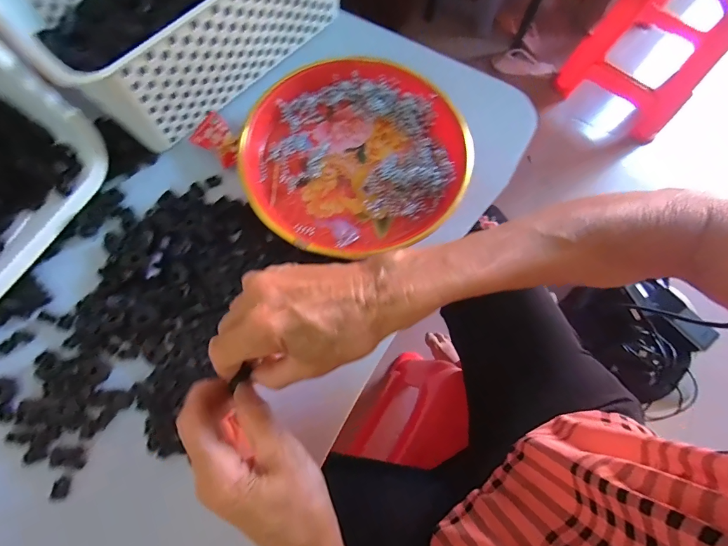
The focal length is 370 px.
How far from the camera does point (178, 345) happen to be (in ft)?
1.04

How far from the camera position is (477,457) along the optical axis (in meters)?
0.47

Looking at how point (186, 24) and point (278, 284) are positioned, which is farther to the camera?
point (186, 24)

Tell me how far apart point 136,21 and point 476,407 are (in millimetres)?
580

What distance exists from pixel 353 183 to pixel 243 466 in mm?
263

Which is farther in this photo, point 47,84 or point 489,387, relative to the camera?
point 489,387

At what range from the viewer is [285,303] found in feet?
0.69

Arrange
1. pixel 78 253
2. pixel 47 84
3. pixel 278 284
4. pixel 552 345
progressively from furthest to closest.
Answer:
pixel 552 345 > pixel 78 253 > pixel 47 84 > pixel 278 284

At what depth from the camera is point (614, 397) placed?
0.44 meters

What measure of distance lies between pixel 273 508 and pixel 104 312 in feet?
0.73

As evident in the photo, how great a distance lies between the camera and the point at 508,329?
1.611 ft

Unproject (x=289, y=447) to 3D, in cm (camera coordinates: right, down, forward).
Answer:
(-4.7, 10.9, 23.1)

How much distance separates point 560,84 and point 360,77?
1.40 meters

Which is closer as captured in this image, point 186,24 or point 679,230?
point 679,230

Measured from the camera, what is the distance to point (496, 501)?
33.5 cm

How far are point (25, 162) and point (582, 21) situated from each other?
6.658 ft

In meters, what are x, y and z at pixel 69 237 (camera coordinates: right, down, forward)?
(-0.276, -0.033, 0.346)

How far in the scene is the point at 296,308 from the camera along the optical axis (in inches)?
8.27

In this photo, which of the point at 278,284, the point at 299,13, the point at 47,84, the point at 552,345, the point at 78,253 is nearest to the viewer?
the point at 278,284

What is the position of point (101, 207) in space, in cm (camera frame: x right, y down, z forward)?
(-25.3, -6.3, 35.7)

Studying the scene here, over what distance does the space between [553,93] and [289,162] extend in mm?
1514

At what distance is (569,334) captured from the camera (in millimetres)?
469

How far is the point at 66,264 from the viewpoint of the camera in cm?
33.7
